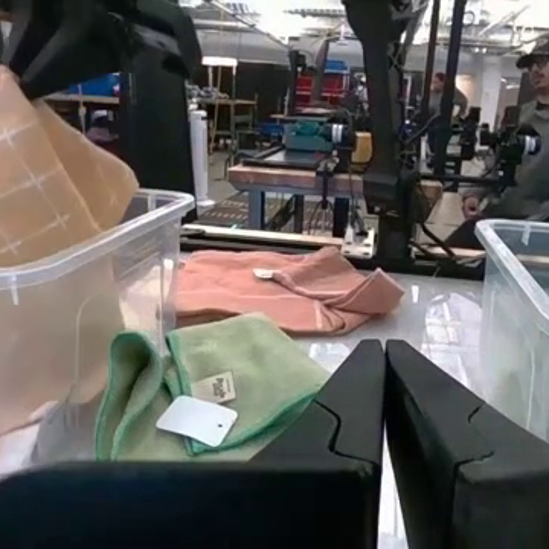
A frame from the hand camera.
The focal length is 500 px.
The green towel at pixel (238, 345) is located 338 mm from the end effector's fingertips.
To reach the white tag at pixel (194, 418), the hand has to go left.
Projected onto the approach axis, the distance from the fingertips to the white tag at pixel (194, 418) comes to 204 mm.
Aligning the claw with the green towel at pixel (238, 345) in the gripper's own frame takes 101 mm left and 145 mm down.
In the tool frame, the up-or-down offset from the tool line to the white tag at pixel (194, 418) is 161 mm down.
